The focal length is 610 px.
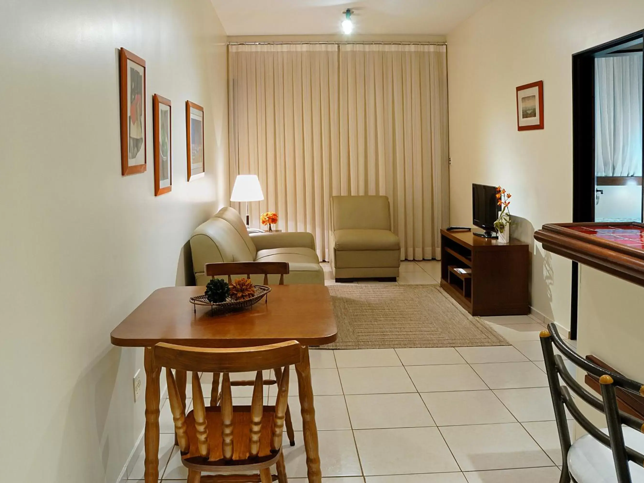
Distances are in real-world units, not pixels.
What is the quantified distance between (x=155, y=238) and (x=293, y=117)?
467 centimetres

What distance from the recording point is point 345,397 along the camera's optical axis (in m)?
3.55

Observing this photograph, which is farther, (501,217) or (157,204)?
(501,217)

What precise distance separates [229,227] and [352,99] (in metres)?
3.30

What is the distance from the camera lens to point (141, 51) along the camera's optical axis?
3.11 metres

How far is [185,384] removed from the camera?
243cm

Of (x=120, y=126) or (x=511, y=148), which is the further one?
(x=511, y=148)

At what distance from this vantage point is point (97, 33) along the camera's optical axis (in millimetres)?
2373

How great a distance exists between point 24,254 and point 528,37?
4.61m

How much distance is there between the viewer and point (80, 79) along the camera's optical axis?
2.16 meters

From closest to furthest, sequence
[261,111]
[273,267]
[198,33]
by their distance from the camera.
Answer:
1. [273,267]
2. [198,33]
3. [261,111]

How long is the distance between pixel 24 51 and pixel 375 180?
637cm

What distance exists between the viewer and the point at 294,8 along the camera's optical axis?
6.26 metres

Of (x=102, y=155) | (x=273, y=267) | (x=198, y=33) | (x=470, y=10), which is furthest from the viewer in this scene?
(x=470, y=10)

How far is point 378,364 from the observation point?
4112mm

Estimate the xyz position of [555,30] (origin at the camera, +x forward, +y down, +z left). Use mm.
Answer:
(4638, -1583, -1753)

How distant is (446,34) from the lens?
7.67 meters

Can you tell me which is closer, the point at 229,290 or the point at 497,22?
the point at 229,290

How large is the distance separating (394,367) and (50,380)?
2576 millimetres

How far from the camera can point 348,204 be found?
24.0ft

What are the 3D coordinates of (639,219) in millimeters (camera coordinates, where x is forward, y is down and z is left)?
(5089, -185, -2609)

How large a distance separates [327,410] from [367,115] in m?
5.10

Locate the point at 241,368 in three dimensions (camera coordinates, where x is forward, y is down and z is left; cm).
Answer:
(180, 37, 24)
